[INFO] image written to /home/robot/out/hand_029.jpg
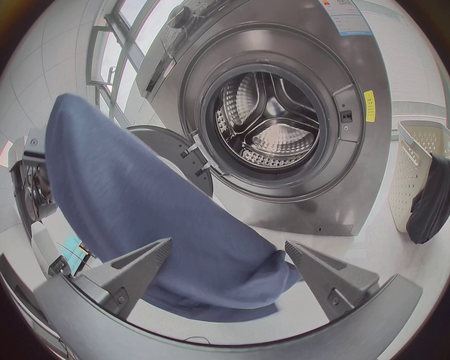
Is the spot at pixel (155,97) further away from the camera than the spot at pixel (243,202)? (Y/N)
N.
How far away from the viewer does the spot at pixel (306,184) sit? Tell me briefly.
0.282 metres.
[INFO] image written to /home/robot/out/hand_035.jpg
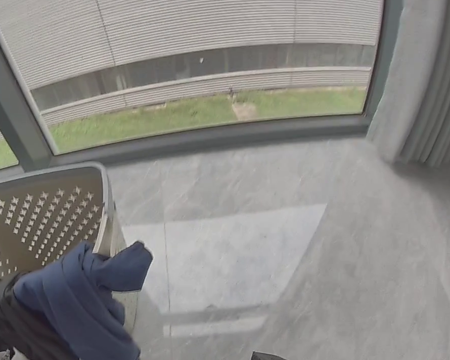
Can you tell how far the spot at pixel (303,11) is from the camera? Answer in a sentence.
The camera is 0.880 metres from the spot at pixel (303,11).
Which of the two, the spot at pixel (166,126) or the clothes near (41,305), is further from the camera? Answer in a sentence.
The spot at pixel (166,126) is farther.
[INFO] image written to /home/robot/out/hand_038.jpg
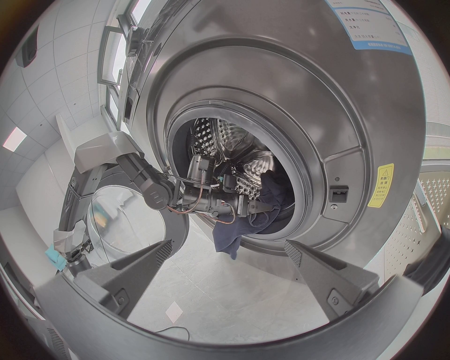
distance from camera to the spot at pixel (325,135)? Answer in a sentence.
It's about 0.087 metres away.
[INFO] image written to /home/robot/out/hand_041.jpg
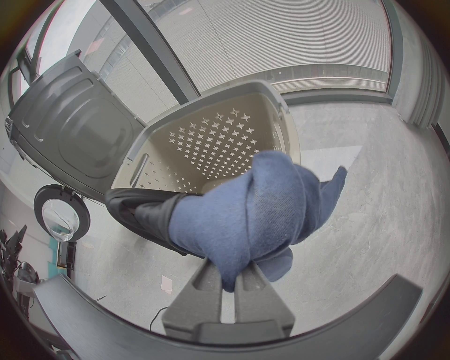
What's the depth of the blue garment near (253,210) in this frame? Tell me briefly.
Approximately 0.067 metres.
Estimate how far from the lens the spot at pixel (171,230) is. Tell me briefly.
0.121 metres, roughly.
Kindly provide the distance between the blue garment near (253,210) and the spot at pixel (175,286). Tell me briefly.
Just about 0.569 metres.
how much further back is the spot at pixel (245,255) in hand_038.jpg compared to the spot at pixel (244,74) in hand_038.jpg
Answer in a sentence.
The spot at pixel (245,255) in hand_038.jpg sits 0.323 metres further back.
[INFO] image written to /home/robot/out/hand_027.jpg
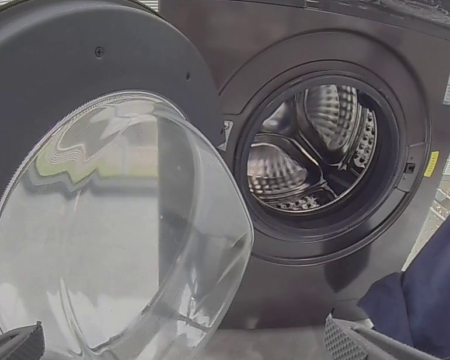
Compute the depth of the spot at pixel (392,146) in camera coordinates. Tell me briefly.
0.536 metres or so.
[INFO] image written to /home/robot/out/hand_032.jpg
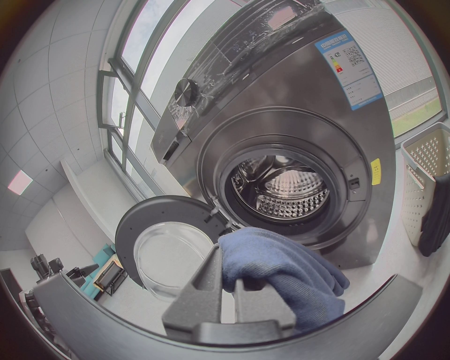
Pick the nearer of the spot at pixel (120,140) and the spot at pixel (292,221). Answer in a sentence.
The spot at pixel (292,221) is closer.
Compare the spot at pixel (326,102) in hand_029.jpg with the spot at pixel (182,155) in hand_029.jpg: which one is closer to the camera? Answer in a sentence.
The nearer one is the spot at pixel (326,102) in hand_029.jpg.
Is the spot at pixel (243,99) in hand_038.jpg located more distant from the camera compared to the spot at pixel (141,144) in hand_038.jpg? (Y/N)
N.
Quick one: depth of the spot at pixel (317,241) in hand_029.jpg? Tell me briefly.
Roughly 0.386 metres from the viewpoint.
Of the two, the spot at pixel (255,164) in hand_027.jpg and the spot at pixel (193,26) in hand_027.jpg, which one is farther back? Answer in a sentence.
I think the spot at pixel (255,164) in hand_027.jpg.
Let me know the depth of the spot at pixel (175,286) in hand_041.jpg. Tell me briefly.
Approximately 0.379 metres.
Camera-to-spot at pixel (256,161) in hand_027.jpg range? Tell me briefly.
About 0.829 metres from the camera.
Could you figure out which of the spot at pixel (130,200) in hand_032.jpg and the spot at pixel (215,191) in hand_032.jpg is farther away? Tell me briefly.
Looks like the spot at pixel (130,200) in hand_032.jpg.
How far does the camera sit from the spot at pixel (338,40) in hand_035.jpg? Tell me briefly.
Around 0.983 metres.
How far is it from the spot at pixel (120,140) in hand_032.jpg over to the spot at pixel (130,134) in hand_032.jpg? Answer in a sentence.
I get 0.576 metres.
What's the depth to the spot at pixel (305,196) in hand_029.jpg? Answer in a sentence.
The depth is 0.304 metres.
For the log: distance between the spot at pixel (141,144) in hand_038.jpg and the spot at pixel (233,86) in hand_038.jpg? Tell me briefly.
roughly 0.372 metres
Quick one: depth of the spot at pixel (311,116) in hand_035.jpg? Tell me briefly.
Estimated at 1.175 metres.
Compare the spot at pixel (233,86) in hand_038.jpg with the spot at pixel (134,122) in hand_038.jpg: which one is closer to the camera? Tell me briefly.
Going with the spot at pixel (233,86) in hand_038.jpg.
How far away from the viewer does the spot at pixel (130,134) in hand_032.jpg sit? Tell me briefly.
Roughly 1.850 metres from the viewpoint.
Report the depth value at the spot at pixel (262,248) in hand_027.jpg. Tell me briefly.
0.601 metres.
